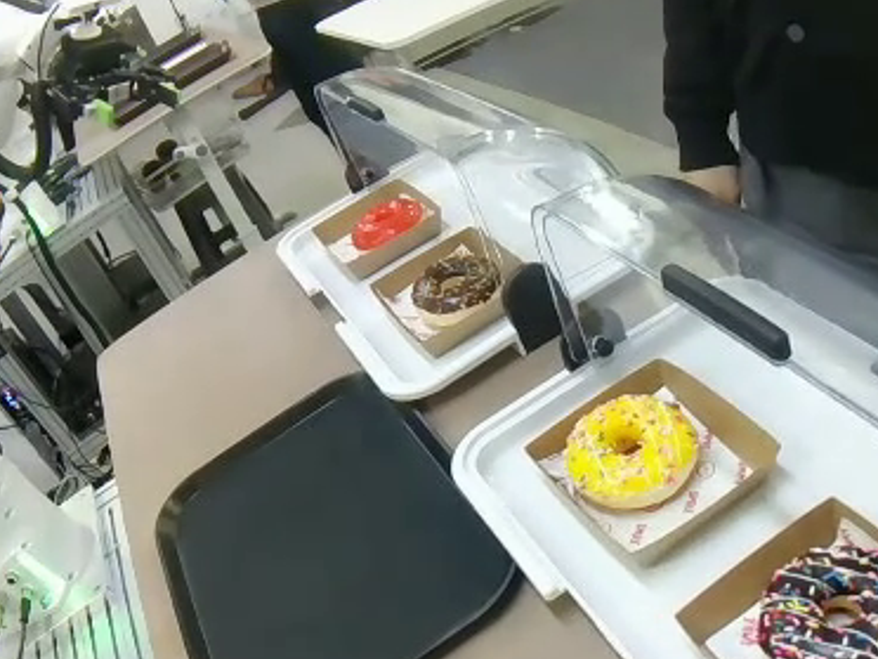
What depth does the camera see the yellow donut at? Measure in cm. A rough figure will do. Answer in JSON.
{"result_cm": 60}
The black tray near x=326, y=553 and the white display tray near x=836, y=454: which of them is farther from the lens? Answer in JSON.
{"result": "black tray"}
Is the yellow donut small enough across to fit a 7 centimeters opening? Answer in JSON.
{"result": false}
